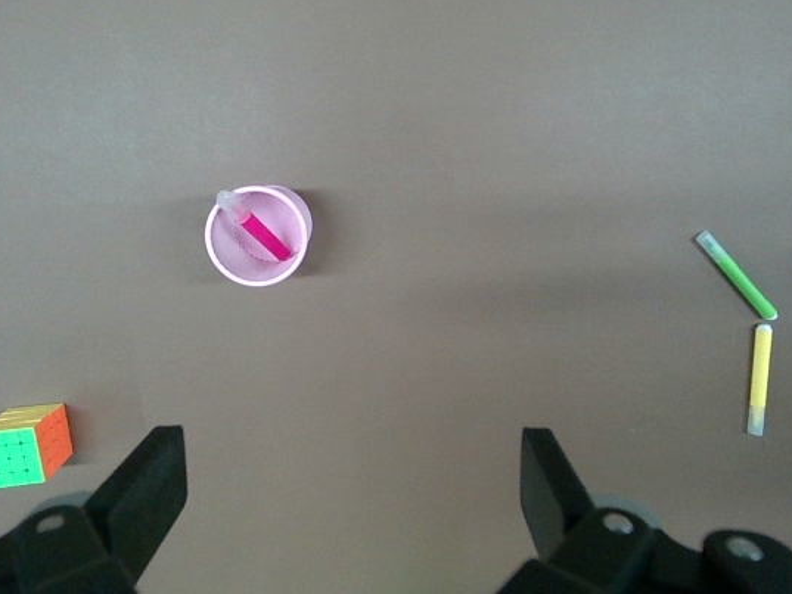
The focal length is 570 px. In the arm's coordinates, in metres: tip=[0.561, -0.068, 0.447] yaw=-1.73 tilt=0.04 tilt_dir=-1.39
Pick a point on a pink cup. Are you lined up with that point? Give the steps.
Pink cup: pixel (235, 254)
Going straight down, the gripper lands at: (365, 273)
Error right in the picture ≈ -0.128 m
Error up in the picture ≈ 0.027 m
Picture right, in the arm's axes = (cos(yaw), sin(yaw)) = (cos(-1.73), sin(-1.73)) = (-0.159, -0.987)
Picture up, in the arm's axes = (-sin(yaw), cos(yaw)) = (0.987, -0.159)
Move = error right · picture right + error up · picture up = -0.128 · (-0.159, -0.987) + 0.027 · (0.987, -0.159) = (0.047, 0.122) m
Target = tip + move = (0.561, -0.068) + (0.047, 0.122) = (0.608, 0.054) m
Length of the move = √(0.047² + 0.122²) = 0.131 m
Lined up (within 0.02 m)? 0.131 ≥ 0.02, so no
